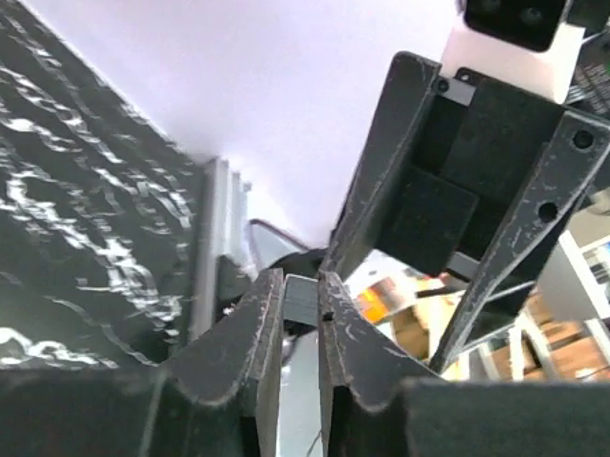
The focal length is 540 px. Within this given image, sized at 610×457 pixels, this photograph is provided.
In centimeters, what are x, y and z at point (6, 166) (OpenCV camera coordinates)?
(-26.8, -5.6, 47.2)

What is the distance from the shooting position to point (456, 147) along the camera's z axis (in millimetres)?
253

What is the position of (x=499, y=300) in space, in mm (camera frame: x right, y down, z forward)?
(92, 34, 253)

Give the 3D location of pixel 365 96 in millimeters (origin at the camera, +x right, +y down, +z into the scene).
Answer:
(92, -201, 804)

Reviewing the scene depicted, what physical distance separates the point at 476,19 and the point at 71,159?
0.449m

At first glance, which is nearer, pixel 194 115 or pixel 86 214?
pixel 86 214

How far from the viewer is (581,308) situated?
116.4 cm

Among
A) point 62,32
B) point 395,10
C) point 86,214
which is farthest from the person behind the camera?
point 395,10

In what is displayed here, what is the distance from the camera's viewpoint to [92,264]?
51.1 cm

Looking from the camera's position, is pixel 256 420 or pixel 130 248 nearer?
pixel 256 420

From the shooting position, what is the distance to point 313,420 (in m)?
0.737

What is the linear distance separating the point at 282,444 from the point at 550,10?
0.567 metres

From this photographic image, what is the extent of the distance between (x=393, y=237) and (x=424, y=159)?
0.043 m

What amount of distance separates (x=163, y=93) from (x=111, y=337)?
40.0 centimetres

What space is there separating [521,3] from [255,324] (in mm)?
194

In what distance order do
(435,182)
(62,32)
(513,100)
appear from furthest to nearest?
(62,32), (435,182), (513,100)

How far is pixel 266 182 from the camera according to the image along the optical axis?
0.909 m

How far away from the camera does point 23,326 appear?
416mm

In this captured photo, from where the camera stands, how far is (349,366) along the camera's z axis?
0.082 meters

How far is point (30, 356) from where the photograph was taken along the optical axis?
408 millimetres

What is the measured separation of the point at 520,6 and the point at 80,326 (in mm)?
415

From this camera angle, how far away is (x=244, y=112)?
0.805m
